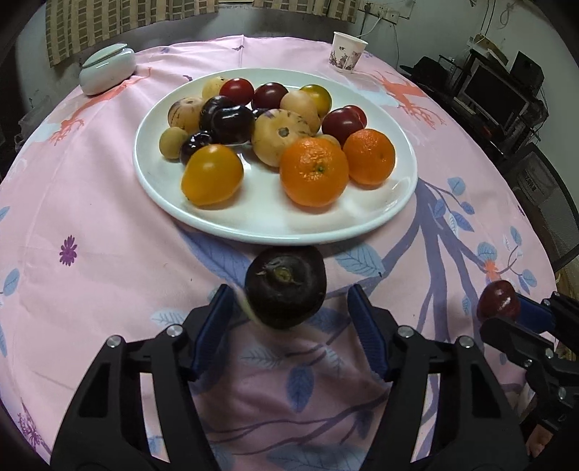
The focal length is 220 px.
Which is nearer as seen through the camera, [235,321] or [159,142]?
[235,321]

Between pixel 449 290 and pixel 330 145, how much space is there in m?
0.147

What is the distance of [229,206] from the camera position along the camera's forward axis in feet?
0.485

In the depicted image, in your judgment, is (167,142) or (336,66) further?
(336,66)

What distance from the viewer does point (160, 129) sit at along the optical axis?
0.544 feet

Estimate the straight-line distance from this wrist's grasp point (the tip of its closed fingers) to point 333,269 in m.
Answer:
0.032

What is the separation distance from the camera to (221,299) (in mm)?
99

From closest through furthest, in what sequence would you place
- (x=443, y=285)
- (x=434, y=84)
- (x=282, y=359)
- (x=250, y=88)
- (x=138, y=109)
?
(x=282, y=359), (x=443, y=285), (x=250, y=88), (x=138, y=109), (x=434, y=84)

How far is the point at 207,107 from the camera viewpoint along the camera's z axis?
0.498 ft

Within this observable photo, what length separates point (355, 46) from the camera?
0.305 meters

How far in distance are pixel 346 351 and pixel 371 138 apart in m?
0.148

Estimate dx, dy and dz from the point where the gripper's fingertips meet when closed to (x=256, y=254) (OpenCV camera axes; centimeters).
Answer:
(-2.0, -1.9, 0.6)

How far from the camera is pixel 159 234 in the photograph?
134 mm

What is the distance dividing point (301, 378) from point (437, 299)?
0.384 feet

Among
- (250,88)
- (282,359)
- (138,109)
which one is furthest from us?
(138,109)

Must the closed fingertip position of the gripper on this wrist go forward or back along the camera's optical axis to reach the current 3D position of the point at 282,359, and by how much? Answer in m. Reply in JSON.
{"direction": "back", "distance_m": 0.024}

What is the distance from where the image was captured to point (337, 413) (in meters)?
0.090

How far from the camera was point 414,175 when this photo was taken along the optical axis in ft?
0.515

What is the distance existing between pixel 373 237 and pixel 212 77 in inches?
9.75

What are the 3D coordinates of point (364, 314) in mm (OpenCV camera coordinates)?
(34, 38, 91)

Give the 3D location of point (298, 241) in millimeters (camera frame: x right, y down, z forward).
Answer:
(4, 6, 111)

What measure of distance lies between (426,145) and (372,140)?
0.161 meters

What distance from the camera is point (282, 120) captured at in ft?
0.491

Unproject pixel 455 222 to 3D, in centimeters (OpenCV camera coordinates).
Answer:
(17.1, -0.8, 18.3)

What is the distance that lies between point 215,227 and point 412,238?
0.150 meters

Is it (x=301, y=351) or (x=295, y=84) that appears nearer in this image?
(x=301, y=351)

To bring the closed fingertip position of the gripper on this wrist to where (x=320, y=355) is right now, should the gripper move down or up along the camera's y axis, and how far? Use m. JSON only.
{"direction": "down", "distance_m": 0.034}
